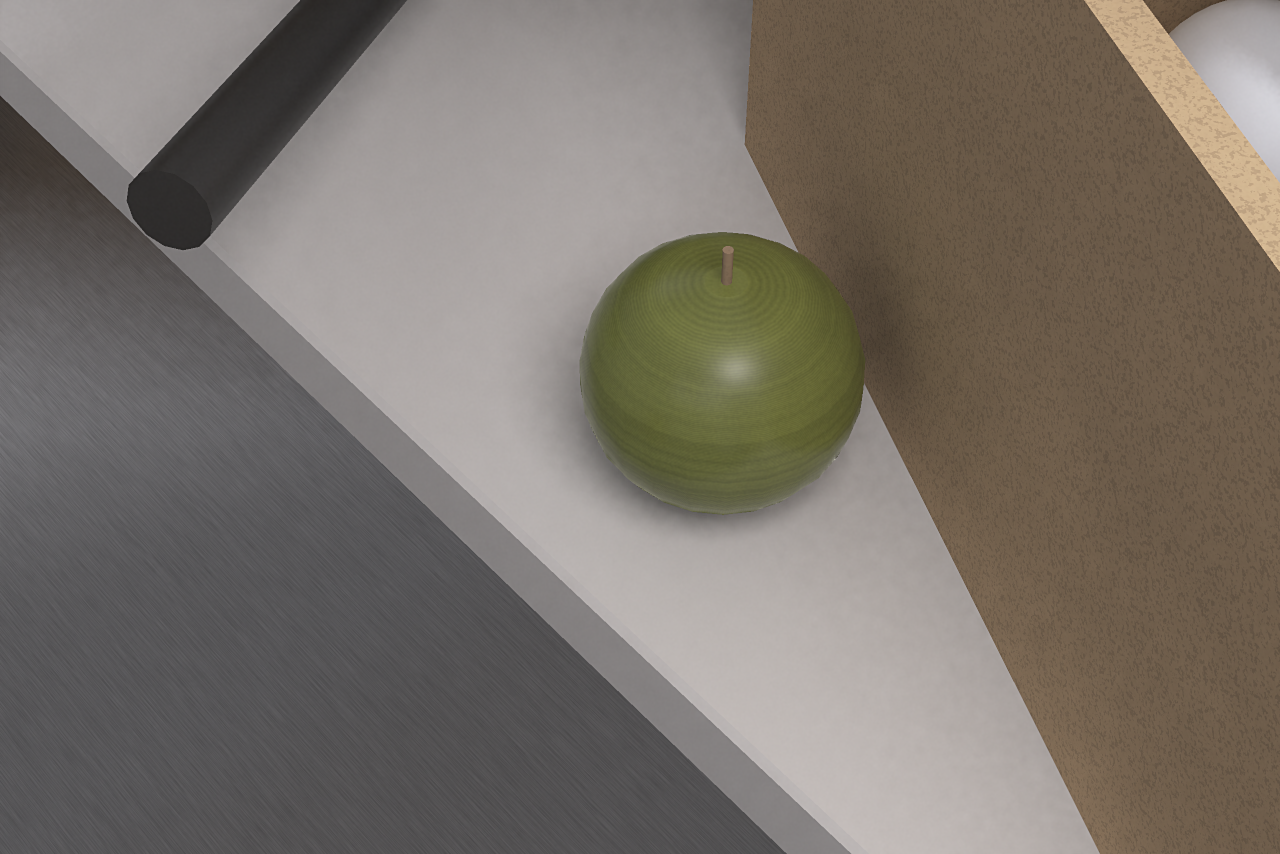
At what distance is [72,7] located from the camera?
59.8cm

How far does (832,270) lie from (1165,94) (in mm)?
193

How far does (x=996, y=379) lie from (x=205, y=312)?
3.937ft

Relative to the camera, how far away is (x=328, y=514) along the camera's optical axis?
4.591 feet

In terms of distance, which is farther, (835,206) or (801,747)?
(835,206)

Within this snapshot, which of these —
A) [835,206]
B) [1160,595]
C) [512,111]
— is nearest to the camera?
[1160,595]

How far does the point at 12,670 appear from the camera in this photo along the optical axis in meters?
1.314

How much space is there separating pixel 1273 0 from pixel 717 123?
159 mm

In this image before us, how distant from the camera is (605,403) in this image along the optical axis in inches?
17.35

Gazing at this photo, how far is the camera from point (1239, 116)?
0.482 meters

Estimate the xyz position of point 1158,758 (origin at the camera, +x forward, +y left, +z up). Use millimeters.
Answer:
(372, -101, -65)

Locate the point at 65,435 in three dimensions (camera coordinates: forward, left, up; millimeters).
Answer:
(1447, 437, -6)

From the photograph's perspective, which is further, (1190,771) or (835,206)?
(835,206)

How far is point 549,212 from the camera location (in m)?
0.539

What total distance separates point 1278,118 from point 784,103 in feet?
0.414

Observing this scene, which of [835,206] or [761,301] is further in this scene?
[835,206]

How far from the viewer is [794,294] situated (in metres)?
0.436

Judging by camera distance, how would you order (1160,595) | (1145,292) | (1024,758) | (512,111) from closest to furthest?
(1145,292) < (1160,595) < (1024,758) < (512,111)

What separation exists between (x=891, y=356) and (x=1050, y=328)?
0.099 meters

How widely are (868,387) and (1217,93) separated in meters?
0.115

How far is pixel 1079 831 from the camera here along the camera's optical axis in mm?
416

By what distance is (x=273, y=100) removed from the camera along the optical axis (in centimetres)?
47.2

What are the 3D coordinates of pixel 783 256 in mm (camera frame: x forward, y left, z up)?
(446, -34, 40)
